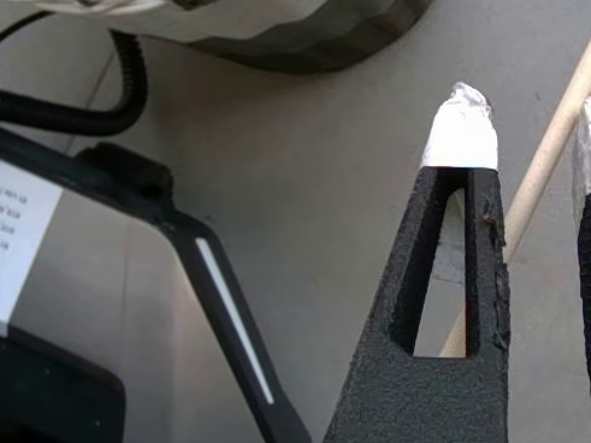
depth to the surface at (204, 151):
754 millimetres
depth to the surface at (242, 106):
743 millimetres
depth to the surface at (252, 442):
509 millimetres
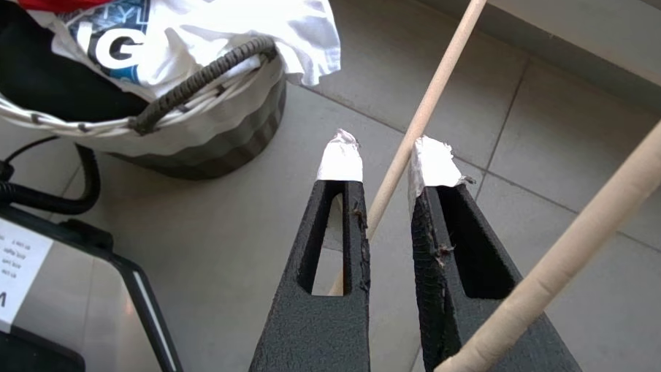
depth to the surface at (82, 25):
420 millimetres
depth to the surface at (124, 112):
430 millimetres
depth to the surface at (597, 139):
809 millimetres
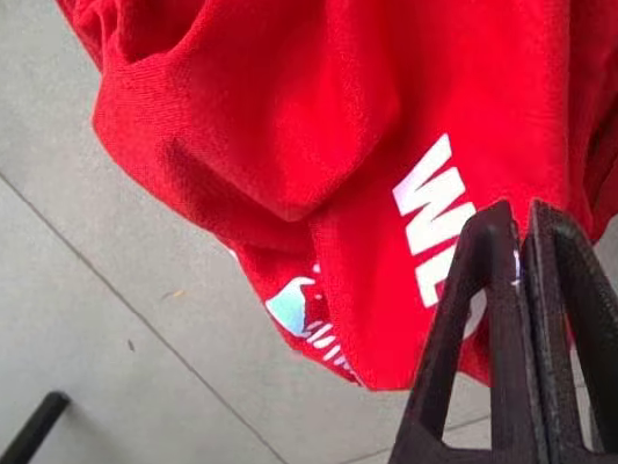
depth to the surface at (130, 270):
829 millimetres
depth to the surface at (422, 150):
171 millimetres
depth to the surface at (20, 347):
961 millimetres
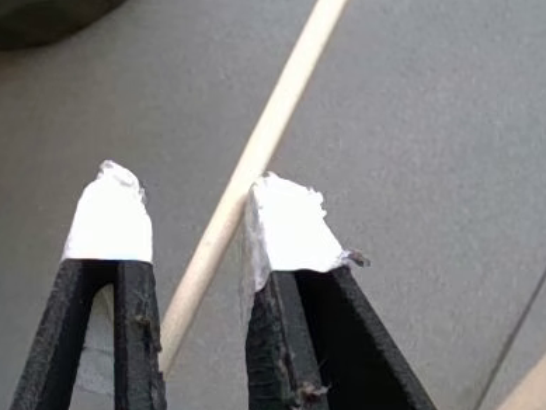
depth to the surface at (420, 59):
691 millimetres
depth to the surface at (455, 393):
691 millimetres
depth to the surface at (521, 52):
694 millimetres
